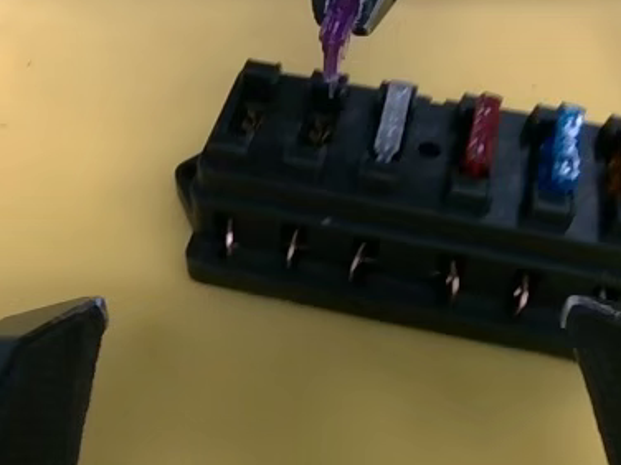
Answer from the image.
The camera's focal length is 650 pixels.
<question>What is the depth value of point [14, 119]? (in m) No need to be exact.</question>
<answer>Approximately 0.17 m.</answer>
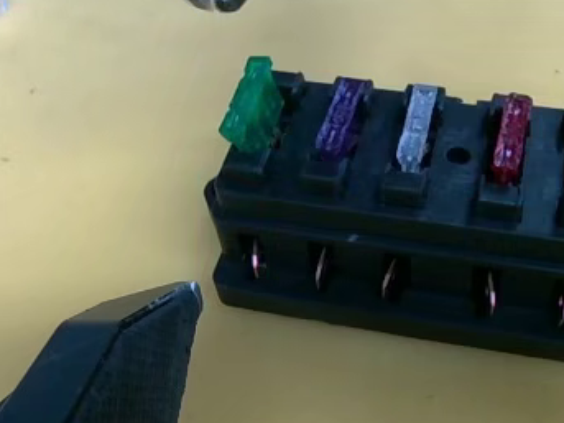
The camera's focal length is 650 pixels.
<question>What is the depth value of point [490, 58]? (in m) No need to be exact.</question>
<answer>Approximately 0.18 m.</answer>
